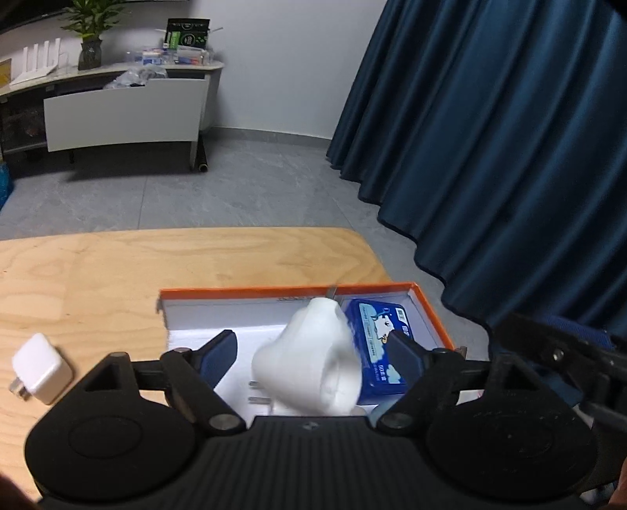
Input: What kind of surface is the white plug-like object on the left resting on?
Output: It is resting on a light wooden surface with visible grain.
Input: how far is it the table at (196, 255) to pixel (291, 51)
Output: about 1355 mm
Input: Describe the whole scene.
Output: A black gripper reaches over a shallow white box with an orange rim, which has a white rounded object and a blue packet in it. A white plug-like object lies to the left on a pale wooden surface. Behind are a grey tiled floor, a dark blue curtain, and a white desk or stand with a plant and a white router on it.
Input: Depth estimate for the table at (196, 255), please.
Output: about 287 mm
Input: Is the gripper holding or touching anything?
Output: It may be touching the white rounded object between its fingers, but a firm grip isn't clear.
